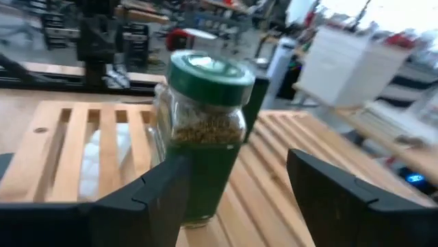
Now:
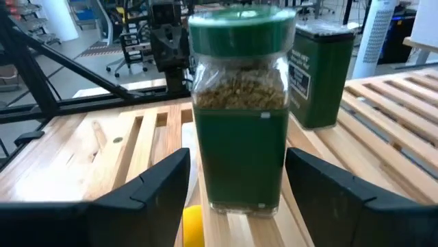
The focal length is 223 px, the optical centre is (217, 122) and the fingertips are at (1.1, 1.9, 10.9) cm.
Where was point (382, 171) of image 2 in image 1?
[274, 182]
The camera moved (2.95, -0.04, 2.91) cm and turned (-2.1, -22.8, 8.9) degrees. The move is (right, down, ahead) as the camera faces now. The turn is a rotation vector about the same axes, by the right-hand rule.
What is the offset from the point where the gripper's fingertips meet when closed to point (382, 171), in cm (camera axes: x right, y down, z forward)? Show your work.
In image 1: (274, 182)
Lens distortion: small, but the shift is too small to rely on once the turn is undone
Estimated depth ≈ 15.4 cm
Right of the camera ≈ 11.5 cm
Down from the camera ≈ 3.5 cm
From the fingertips = (right, down, depth) − fingertips = (11.5, 3.5, 15.4) − (1.1, 1.9, 10.9) = (10.4, 1.6, 4.5) cm
Would the fingertips close on that exact spot? no
